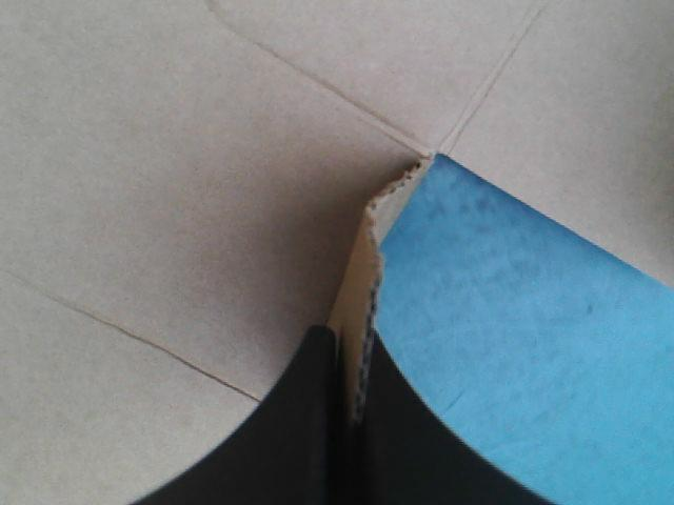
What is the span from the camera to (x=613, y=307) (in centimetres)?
18.1

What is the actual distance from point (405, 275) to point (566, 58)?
8.4 centimetres

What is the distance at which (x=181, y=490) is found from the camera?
0.06 metres

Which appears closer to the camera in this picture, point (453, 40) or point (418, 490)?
point (418, 490)

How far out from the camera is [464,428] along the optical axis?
0.19 meters

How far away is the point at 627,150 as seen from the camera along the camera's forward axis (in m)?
0.17

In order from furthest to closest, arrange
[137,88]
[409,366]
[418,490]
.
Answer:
[409,366], [137,88], [418,490]

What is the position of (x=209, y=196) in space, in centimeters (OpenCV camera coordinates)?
(-4.0, -1.0, 16.3)

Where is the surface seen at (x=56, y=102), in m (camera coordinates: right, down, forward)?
(-0.081, -0.036, 0.152)

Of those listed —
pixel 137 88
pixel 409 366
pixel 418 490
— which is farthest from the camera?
pixel 409 366

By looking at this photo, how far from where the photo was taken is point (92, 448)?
178 millimetres

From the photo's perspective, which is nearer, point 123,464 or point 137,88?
point 137,88

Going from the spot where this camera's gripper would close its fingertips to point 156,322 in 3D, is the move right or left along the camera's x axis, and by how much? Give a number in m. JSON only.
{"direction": "left", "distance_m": 0.060}

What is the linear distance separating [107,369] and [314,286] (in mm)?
73

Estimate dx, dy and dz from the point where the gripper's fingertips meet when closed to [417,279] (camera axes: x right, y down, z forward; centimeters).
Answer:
(2.6, -1.5, 5.1)

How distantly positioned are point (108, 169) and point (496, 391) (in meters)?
0.15

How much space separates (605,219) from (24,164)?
18.4 cm

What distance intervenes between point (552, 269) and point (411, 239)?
0.05m

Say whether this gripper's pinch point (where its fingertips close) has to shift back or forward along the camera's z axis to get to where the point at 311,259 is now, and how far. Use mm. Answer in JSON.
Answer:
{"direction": "forward", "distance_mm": 48}

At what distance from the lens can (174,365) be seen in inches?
6.87

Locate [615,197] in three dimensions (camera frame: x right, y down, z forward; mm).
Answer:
(93, -10, 175)

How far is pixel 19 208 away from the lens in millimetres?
158

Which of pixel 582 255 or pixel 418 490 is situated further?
pixel 582 255

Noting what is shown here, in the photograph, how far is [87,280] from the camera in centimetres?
16.5

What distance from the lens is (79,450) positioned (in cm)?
17.8

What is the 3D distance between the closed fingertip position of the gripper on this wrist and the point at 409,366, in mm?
65

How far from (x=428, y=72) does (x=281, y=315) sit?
0.298ft
